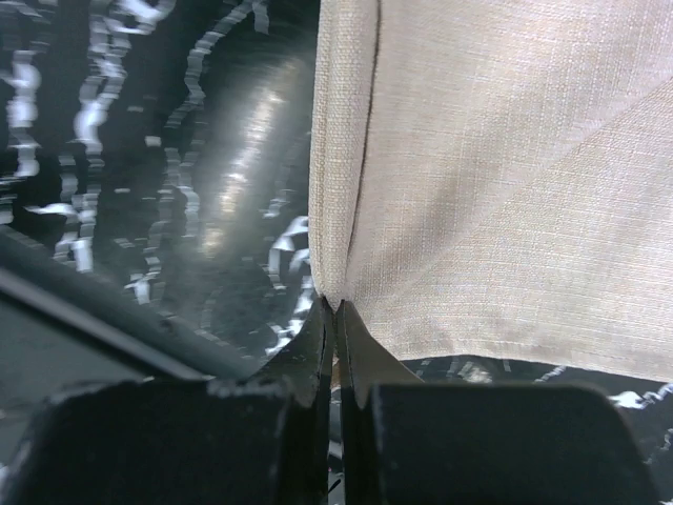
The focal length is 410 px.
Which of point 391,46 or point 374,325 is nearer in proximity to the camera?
point 391,46

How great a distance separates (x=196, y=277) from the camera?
20.5 centimetres

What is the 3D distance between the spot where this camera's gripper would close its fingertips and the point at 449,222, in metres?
0.06

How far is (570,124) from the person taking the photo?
0.15 m

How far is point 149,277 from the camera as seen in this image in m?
0.21

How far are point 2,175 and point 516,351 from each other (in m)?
0.26

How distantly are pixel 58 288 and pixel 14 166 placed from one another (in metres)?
0.07

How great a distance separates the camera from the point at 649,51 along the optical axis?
0.14 meters

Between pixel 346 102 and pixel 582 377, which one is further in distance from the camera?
pixel 582 377

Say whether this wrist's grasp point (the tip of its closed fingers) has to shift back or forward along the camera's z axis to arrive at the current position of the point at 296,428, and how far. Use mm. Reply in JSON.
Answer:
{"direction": "back", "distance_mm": 105}

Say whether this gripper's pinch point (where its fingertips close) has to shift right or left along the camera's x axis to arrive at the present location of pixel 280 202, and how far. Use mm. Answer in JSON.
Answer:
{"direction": "left", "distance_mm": 26}

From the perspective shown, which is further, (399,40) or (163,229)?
(163,229)

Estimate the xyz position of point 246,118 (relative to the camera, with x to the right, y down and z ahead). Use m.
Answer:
(-0.040, -0.060, 0.176)

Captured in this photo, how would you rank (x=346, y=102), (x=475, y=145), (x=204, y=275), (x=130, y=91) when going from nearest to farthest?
1. (x=346, y=102)
2. (x=475, y=145)
3. (x=130, y=91)
4. (x=204, y=275)

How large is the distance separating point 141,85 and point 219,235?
73mm

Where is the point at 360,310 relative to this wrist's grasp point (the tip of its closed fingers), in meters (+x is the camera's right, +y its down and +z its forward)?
(0.010, 0.004, 0.029)

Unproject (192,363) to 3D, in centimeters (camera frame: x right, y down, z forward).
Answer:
(-8.1, 5.9, 22.6)

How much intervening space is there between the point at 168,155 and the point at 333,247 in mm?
96

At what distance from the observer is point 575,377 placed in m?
0.19

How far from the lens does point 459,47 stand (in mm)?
148

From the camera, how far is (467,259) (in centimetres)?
17.6

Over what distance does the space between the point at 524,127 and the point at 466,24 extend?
4.3 centimetres

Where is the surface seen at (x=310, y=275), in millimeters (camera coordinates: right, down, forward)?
(-14, 9, 196)

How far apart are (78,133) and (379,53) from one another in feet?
0.47

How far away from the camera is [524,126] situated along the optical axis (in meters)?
0.15

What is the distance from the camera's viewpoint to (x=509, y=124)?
0.505ft

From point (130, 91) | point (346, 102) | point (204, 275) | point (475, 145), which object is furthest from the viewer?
point (204, 275)
